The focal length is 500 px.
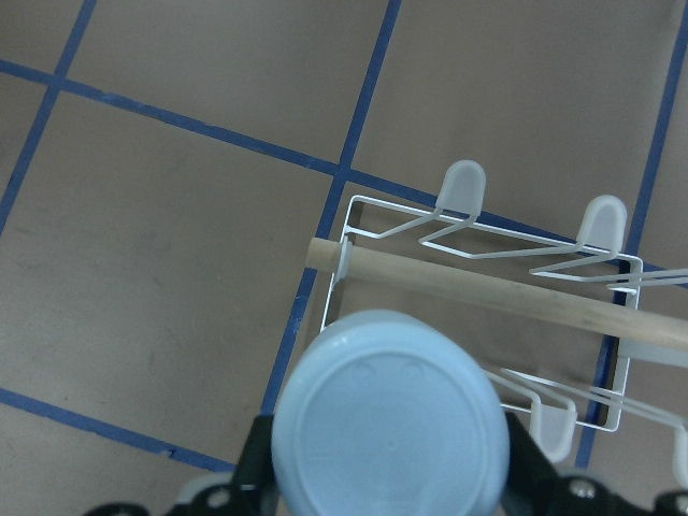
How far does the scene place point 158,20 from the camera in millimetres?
400

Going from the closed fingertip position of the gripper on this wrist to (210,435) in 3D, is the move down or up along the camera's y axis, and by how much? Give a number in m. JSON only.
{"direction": "down", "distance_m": 0.073}

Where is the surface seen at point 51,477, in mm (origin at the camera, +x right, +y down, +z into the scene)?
(-218, 162, 359)

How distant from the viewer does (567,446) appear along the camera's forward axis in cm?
22.3

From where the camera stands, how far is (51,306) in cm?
37.3

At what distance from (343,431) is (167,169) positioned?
1.045 ft

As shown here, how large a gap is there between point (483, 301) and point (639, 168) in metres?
0.272

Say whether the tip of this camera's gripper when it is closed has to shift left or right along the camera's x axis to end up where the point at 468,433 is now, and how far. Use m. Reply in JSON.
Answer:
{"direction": "right", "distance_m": 0.018}

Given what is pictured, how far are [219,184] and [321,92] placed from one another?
0.109 metres

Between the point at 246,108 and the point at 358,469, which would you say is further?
the point at 246,108

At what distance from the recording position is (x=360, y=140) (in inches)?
15.53

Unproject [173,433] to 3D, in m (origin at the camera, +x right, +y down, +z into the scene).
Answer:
(-0.130, 0.132, 0.365)

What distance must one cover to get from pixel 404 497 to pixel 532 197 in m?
0.320

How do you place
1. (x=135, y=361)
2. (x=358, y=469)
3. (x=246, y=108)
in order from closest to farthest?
(x=358, y=469)
(x=135, y=361)
(x=246, y=108)

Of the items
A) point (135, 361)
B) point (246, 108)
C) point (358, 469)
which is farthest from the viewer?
point (246, 108)

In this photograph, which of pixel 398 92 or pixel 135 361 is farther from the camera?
pixel 398 92

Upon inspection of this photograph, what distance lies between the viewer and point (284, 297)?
1.241 ft

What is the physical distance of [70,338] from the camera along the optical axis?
0.371m

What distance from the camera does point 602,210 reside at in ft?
0.750

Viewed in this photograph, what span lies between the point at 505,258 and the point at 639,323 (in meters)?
0.181

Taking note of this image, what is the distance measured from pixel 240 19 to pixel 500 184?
0.248 metres

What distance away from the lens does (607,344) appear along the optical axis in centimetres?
38.1

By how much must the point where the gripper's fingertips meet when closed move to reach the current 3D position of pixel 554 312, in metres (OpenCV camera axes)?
(0.075, -0.036, 0.051)

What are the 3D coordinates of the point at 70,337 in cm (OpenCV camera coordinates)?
(-20.9, 6.1, 37.1)

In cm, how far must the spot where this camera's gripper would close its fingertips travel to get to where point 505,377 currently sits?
24.5

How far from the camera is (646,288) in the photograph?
389 mm

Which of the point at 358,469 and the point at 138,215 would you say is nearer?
the point at 358,469
